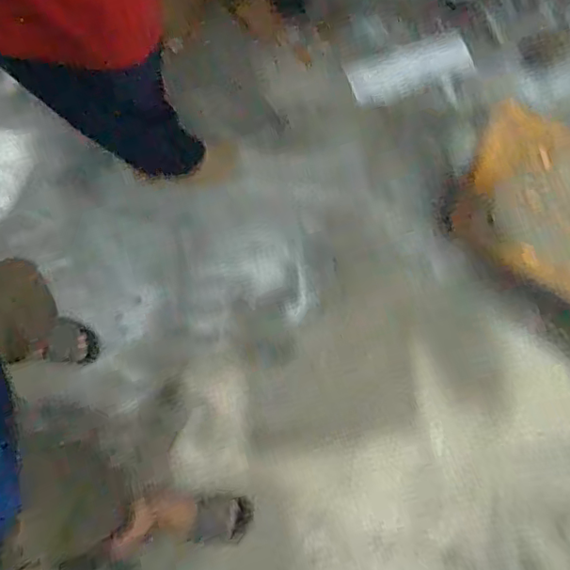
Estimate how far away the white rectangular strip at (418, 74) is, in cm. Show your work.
Edge pixels: (351, 90), (470, 50)
Actual size ≈ 37.6 cm
Size in the image = √((470 − 351)² + (90 − 50)²) = 126 px
Focal length ≈ 540 px
Distance = focal length × actual size ÷ size in the image = 540 × 37.6 ÷ 126 = 161.1 cm
